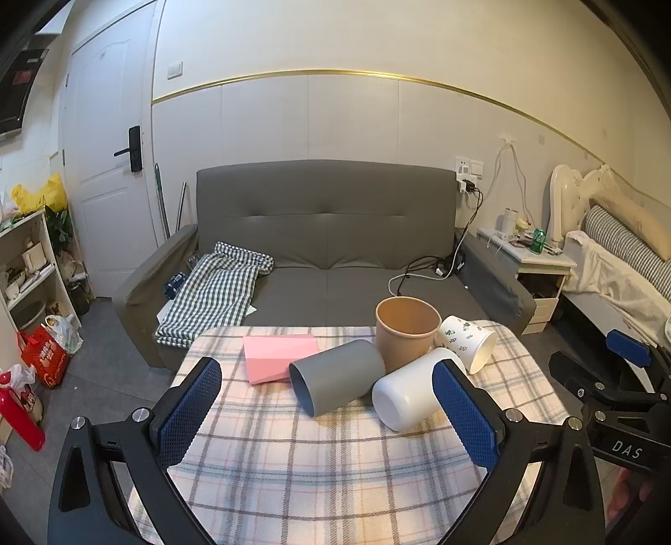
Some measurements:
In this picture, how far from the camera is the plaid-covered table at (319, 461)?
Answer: 233 millimeters
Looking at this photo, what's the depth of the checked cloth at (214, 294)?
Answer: 825 millimeters
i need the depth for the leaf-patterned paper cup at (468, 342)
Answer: 323 millimeters
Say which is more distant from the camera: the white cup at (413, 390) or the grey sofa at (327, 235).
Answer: The grey sofa
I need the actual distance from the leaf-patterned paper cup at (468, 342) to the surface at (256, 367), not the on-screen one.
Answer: 290 millimeters
